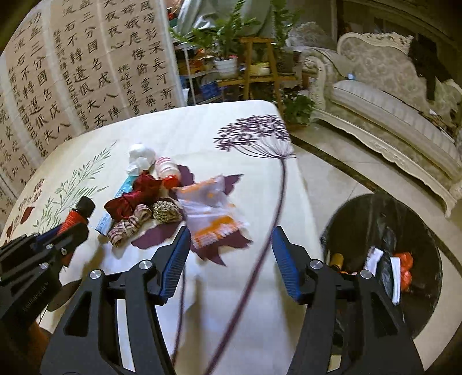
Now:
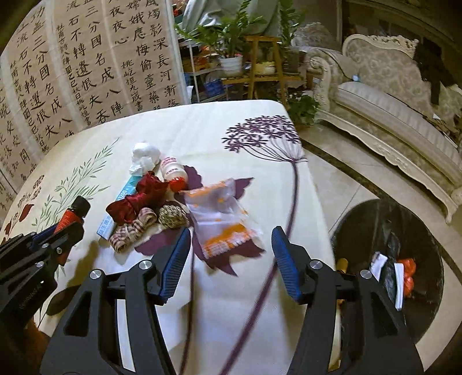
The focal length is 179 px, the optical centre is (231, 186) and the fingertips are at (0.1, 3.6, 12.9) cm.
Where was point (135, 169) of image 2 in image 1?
[131, 169]
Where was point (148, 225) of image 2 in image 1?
[143, 220]
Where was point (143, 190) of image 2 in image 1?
[139, 188]
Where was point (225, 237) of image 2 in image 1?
[213, 228]
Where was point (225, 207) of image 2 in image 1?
[215, 201]
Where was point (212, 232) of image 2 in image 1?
[202, 224]
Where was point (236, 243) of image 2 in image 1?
[224, 234]
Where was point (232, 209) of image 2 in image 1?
[222, 203]
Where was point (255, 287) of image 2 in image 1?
[243, 277]
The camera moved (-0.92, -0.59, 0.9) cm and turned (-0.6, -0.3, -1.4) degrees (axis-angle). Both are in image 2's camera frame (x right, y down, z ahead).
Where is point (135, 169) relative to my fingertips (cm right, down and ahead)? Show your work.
Same point in image 1: (131, 169)
Lens distortion: too large to triangulate
Depth by eye ≈ 18.6 cm
Right of the camera ≈ -11.2 cm
Down from the camera ≈ -2.0 cm
From the fingertips = (right, down, depth) - fingertips = (-11.2, -2.0, 18.6) - (0.1, 3.6, 12.9) = (-11.3, -5.6, 5.7) cm
Between the fingers? no
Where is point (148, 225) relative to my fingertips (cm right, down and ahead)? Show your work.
Same point in image 1: (143, 220)
Lens distortion: too large to triangulate
Depth by eye ≈ 15.0 cm
Right of the camera ≈ -7.7 cm
Down from the camera ≈ 3.6 cm
From the fingertips = (right, down, depth) - fingertips = (-7.7, 3.6, 15.0) - (0.1, 3.6, 12.9) = (-7.8, 0.0, 2.1) cm
Between the fingers? no
